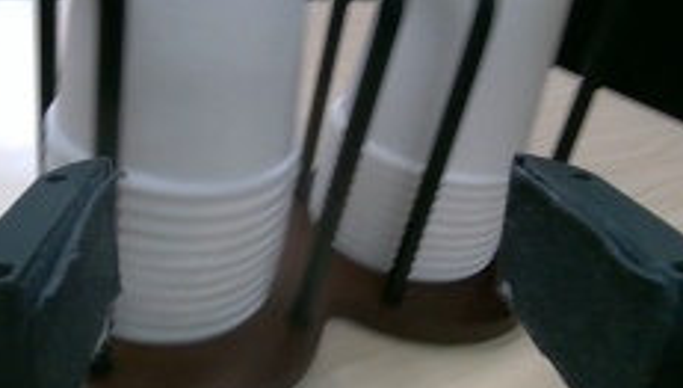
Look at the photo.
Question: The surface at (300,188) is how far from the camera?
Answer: approximately 27.0 centimeters

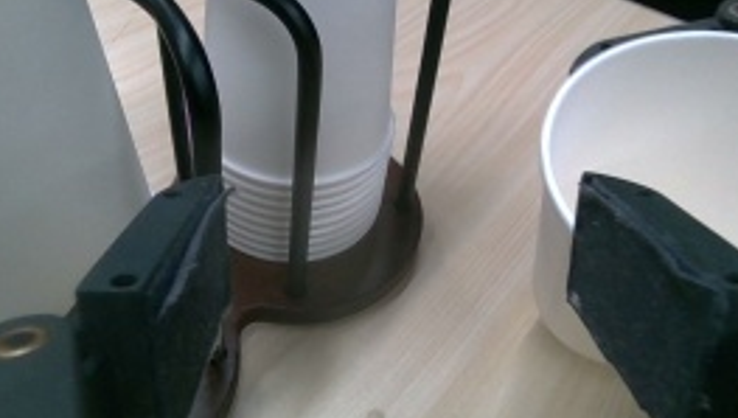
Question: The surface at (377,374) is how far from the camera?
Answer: approximately 22.2 centimeters

